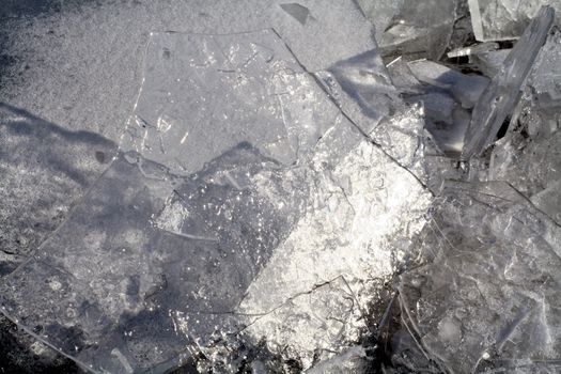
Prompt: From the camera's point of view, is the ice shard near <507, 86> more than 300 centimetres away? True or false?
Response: False.

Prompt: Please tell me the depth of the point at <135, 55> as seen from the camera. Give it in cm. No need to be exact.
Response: 130

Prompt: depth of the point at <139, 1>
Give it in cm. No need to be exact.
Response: 133

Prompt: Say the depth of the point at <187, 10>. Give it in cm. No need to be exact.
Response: 135

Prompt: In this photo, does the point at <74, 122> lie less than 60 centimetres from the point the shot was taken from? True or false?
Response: False.

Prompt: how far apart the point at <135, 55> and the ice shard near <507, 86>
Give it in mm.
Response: 592

